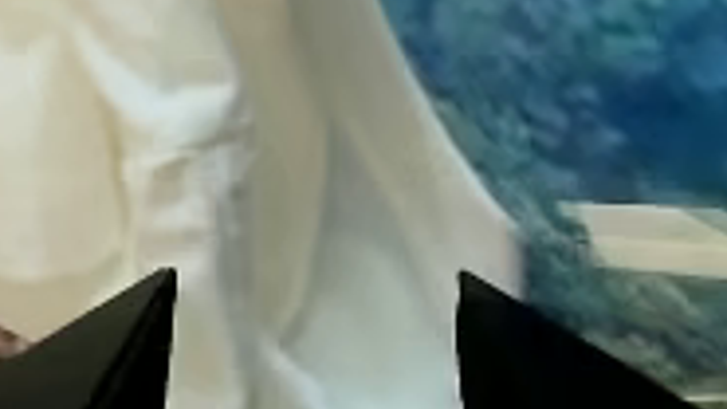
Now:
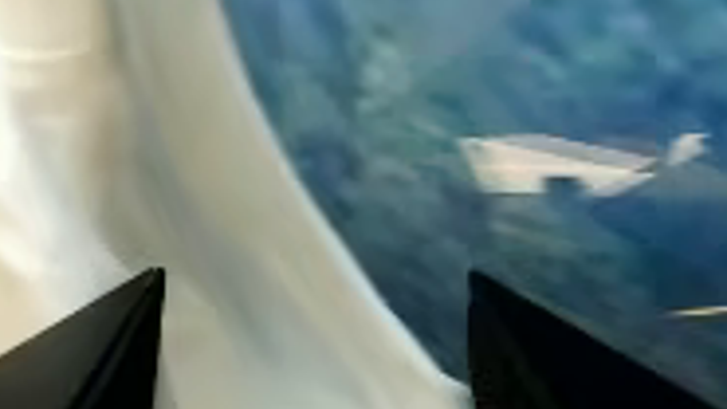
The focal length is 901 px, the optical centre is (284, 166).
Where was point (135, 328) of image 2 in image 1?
on the gripper
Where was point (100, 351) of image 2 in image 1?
on the gripper
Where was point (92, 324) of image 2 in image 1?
on the gripper
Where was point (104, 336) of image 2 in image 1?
on the gripper
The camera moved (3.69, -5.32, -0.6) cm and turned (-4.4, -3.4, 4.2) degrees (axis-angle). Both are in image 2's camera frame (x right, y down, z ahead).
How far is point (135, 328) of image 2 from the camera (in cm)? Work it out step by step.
Same point in image 1: it moves with the camera, so can't triangulate
Depth ≈ 13.1 cm
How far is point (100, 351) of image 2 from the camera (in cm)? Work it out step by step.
Same point in image 1: it moves with the camera, so can't triangulate
Depth ≈ 12.0 cm
